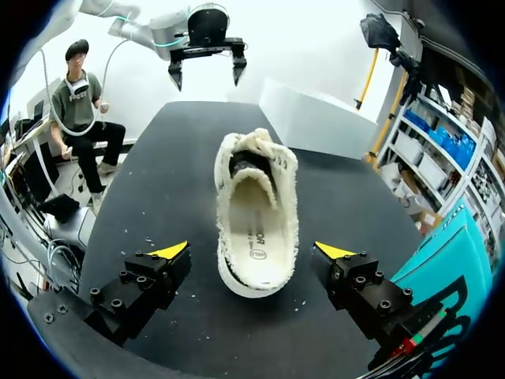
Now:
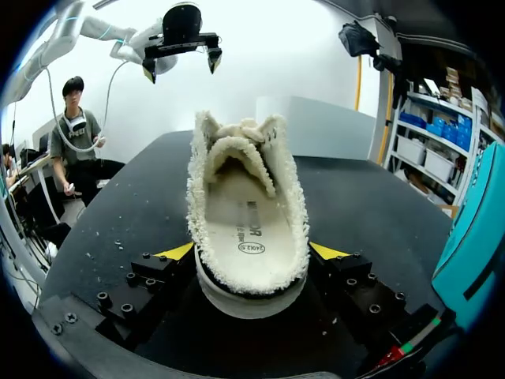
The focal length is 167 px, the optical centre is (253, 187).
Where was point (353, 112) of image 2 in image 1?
[358, 116]
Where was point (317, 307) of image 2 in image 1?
[294, 292]
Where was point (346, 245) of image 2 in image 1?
hidden
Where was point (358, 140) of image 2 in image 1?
[357, 141]
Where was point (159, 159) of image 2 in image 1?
[167, 141]
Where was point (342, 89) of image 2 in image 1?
[352, 74]
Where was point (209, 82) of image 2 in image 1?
hidden
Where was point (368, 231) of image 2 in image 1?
[342, 239]
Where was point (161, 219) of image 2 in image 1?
[181, 216]
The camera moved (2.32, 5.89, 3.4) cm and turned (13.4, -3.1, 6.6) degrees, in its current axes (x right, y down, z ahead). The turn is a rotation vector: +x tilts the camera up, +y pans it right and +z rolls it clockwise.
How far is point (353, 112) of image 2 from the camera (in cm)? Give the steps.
In image 1: (358, 116)
Lens distortion: too large to triangulate
Depth by eye ≈ 34.9 cm
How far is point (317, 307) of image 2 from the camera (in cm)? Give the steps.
In image 1: (294, 292)
Lens distortion: too large to triangulate
Depth by eye ≈ 8.7 cm
